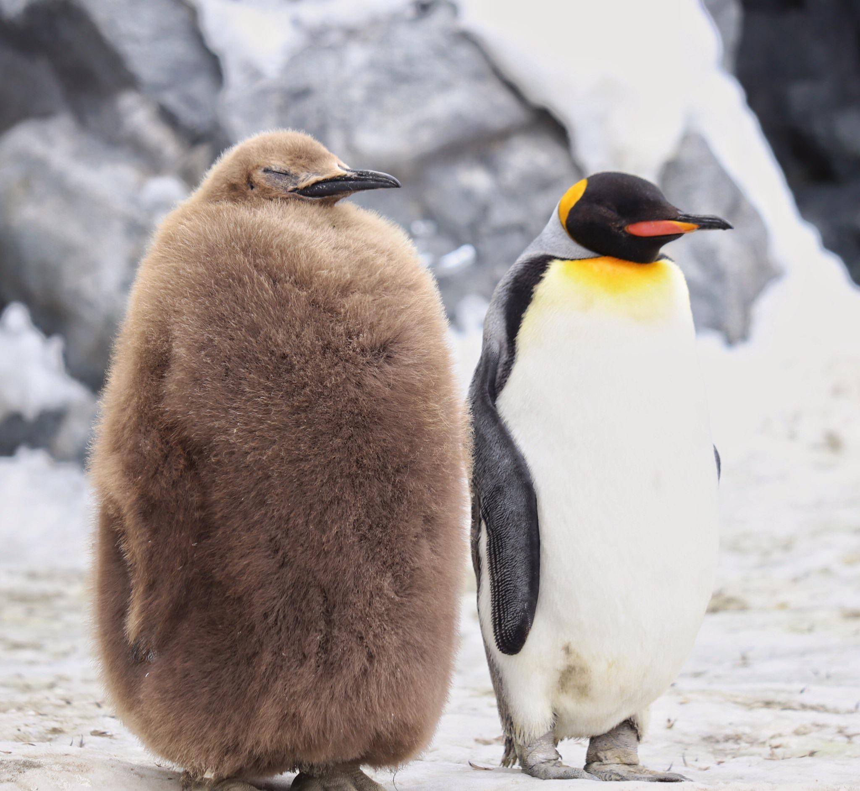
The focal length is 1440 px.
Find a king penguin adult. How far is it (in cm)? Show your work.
Location: (590, 478)
Edges: (577, 775), (603, 173)
Apparent size = √((603 − 577)² + (775 − 173)²) = 603 px
Physical size ≈ 83.0 cm
Distance from the camera = focal length × physical size / apparent size = 1440 × 83.0 / 603 = 198.2 cm
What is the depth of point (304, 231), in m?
1.717
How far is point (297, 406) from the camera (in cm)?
165.8
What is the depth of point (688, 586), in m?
1.997
